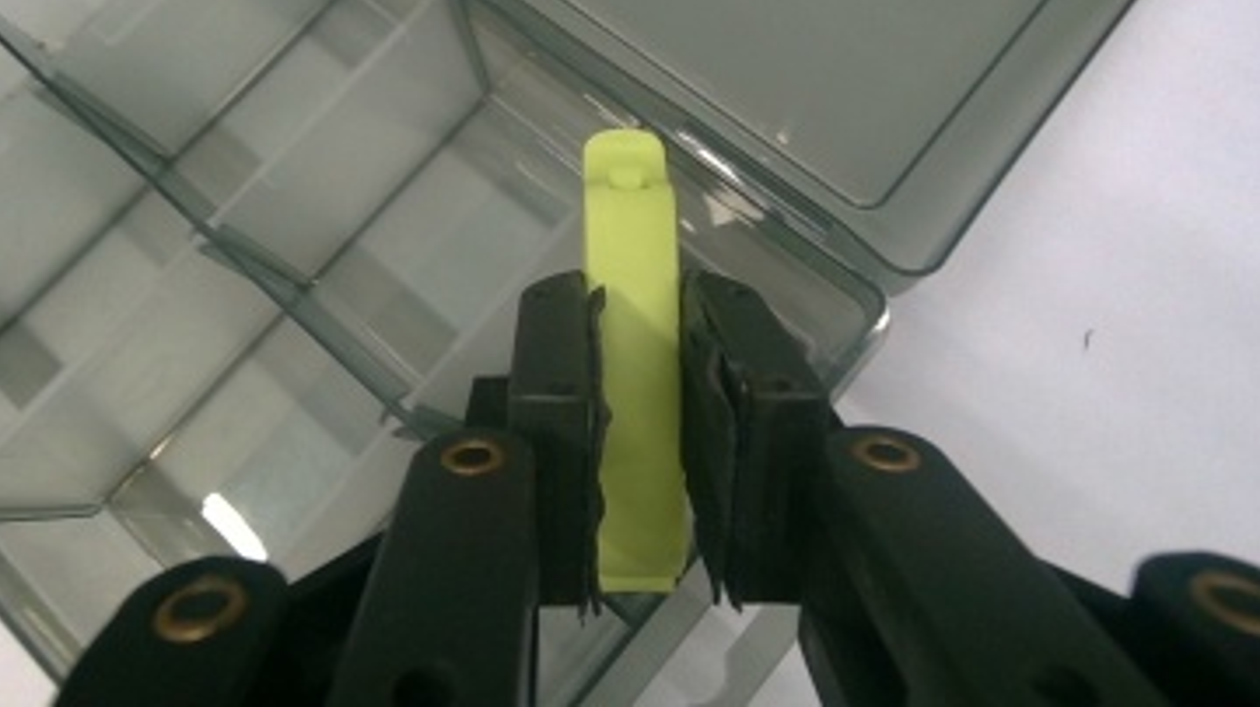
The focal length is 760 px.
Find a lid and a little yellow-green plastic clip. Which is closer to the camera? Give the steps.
Lid: at (862, 15), depth ≈ 17.2 cm
Little yellow-green plastic clip: at (631, 267), depth ≈ 9.0 cm
Compare the depths: 9.0 < 17.2
Closer: little yellow-green plastic clip
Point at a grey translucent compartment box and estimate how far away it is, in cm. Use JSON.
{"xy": [225, 106], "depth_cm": 18.2}
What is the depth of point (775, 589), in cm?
7.6
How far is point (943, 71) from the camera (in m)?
0.167
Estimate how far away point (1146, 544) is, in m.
0.146
